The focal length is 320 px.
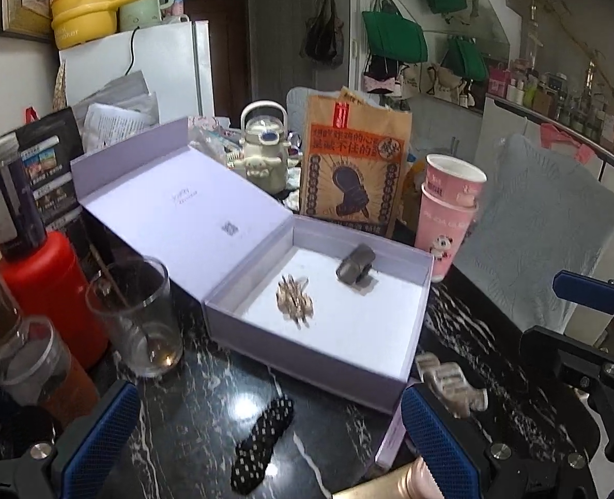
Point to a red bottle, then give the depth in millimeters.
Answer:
(52, 293), 233 millimeters

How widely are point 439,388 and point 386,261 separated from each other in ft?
0.767

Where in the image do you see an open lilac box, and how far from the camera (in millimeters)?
(306, 355), 295 millimeters

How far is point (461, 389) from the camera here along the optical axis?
0.245m

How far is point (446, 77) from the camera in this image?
2118 millimetres

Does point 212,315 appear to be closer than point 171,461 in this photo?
No

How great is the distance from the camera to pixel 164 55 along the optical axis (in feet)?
2.762

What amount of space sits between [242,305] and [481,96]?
275.6cm

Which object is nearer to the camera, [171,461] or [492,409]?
[171,461]

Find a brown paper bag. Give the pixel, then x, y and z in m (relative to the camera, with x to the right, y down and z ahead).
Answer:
(352, 169), at (0.070, -0.120, 0.463)

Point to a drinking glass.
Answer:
(138, 319)

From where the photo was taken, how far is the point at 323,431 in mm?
270

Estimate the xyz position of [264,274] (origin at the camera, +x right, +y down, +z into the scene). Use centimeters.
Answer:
(-6.0, 3.6, 44.6)

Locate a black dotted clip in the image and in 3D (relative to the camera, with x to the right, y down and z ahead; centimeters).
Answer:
(264, 451), at (-3.3, 17.6, 23.6)

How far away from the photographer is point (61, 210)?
1.038 feet

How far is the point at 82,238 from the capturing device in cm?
35.0

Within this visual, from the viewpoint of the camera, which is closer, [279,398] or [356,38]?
[279,398]

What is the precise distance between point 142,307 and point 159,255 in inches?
4.03

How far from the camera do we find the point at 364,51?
1.784 meters

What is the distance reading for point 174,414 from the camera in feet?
0.879

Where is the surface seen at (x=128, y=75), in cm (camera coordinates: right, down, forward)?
(-34.0, -36.7, 49.8)

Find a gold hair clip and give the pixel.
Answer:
(295,298)

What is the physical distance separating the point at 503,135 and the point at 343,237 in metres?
1.561
